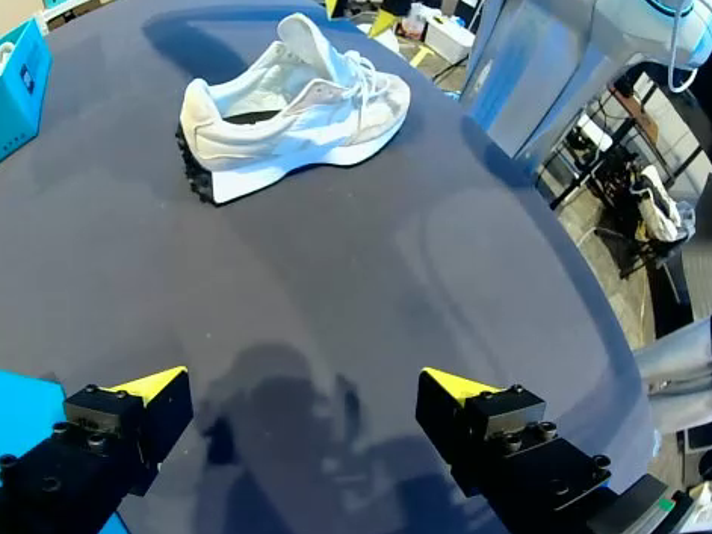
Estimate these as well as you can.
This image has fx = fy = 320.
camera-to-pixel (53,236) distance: 24.2 cm
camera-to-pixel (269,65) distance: 27.5 cm
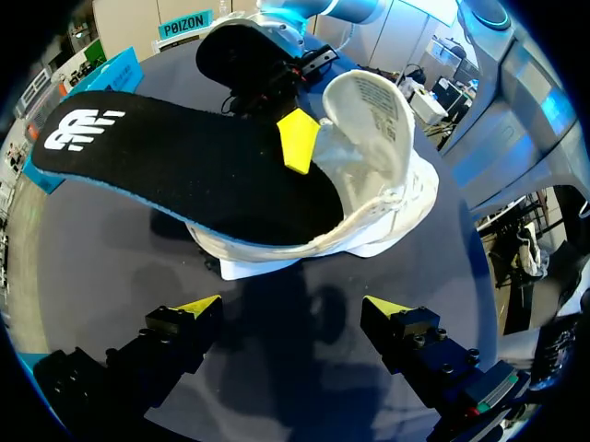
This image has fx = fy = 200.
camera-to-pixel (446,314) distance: 19.1 cm
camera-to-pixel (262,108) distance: 14.8 cm
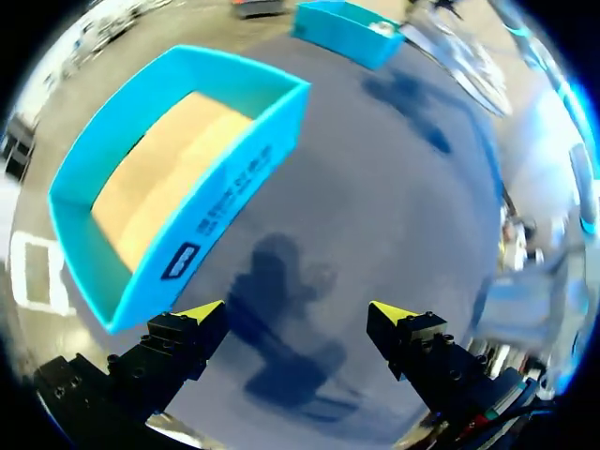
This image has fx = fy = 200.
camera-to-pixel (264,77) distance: 21.3 cm
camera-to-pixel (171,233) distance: 15.4 cm
